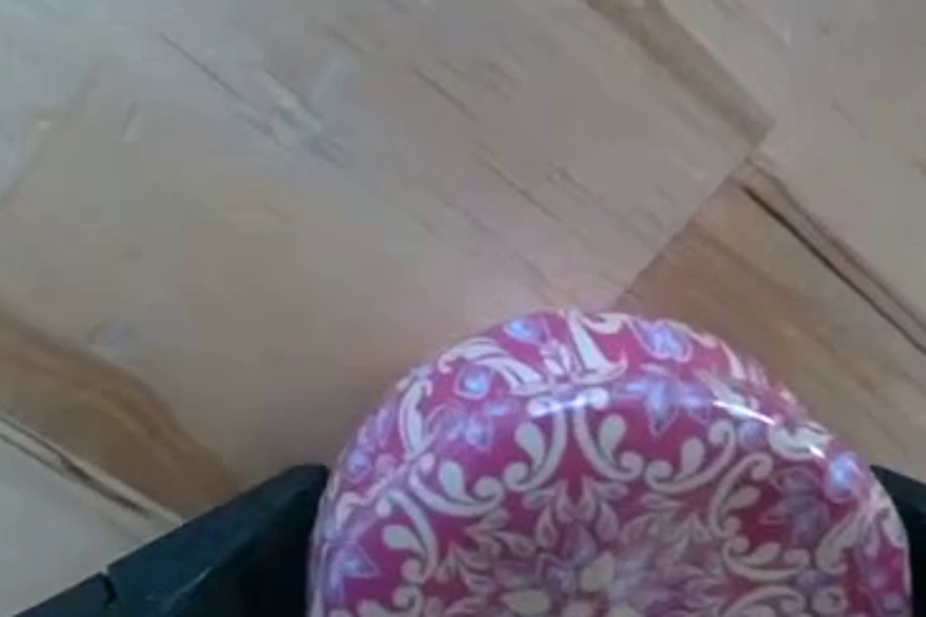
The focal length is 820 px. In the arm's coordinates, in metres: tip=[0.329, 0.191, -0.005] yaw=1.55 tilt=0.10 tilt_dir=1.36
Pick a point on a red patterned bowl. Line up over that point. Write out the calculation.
Red patterned bowl: pixel (611, 572)
Spot straight below the gripper: (601, 494)
Gap right in the picture ≈ -0.005 m
Gap up in the picture ≈ 0.012 m (measured parallel to the ground, though from here the point appears below the landing spot)
Picture right, in the arm's axes = (cos(yaw), sin(yaw)) = (cos(1.55), sin(1.55)) = (0.021, 1.000)
Picture up, in the arm's axes = (-sin(yaw), cos(yaw)) = (-1.000, 0.021)
Move = gap right × picture right + gap up × picture up = -0.005 × (0.021, 1.000) + 0.012 × (-1.000, 0.021) = (-0.012, -0.005) m
Target = tip + move = (0.329, 0.191) + (-0.012, -0.005) = (0.317, 0.186) m
Length of the move = √((-0.012)² + (-0.005)²) = 0.013 m
Lined up before the move (within 0.02 m)? 0.013 < 0.02, so yes
